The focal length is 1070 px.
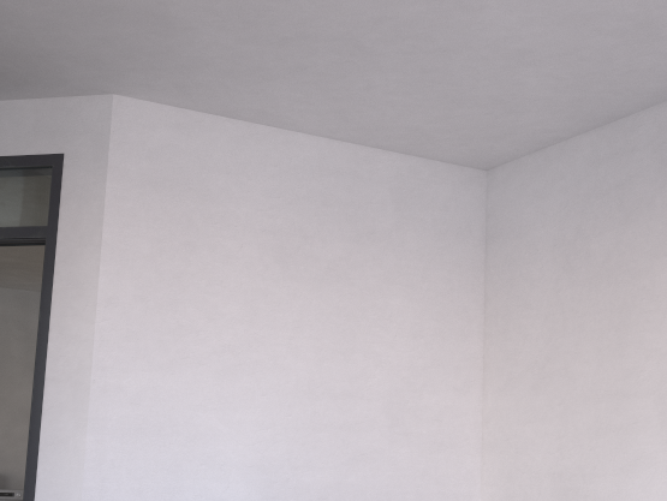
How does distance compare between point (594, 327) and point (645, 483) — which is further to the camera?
point (594, 327)

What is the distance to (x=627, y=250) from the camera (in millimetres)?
5279

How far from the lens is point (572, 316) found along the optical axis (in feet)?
18.4

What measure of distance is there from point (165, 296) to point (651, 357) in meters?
2.44

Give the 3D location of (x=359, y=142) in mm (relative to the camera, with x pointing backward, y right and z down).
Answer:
(-6108, 154, -614)

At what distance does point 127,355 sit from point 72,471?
2.00ft

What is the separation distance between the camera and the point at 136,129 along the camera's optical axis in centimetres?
557

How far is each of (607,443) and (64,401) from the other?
2.68 metres

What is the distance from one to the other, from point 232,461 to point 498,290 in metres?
1.87

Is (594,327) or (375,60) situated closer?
(375,60)

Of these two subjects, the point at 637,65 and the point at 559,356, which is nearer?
the point at 637,65

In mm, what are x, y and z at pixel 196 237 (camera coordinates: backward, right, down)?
(-5616, -702, -66)

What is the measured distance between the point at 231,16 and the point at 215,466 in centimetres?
228

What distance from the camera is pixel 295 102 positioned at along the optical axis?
18.1 ft

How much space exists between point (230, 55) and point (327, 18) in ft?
2.13

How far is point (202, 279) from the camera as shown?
5.59 m

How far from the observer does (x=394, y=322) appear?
6066 millimetres

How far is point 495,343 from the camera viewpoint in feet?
20.4

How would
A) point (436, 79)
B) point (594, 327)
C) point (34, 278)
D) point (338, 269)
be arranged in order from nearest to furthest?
1. point (436, 79)
2. point (594, 327)
3. point (338, 269)
4. point (34, 278)

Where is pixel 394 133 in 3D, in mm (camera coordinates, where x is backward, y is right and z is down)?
(-5924, 342, -644)

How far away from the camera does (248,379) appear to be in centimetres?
561

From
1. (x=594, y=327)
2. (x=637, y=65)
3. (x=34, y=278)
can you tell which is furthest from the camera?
(x=34, y=278)

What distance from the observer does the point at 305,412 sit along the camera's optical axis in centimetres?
573
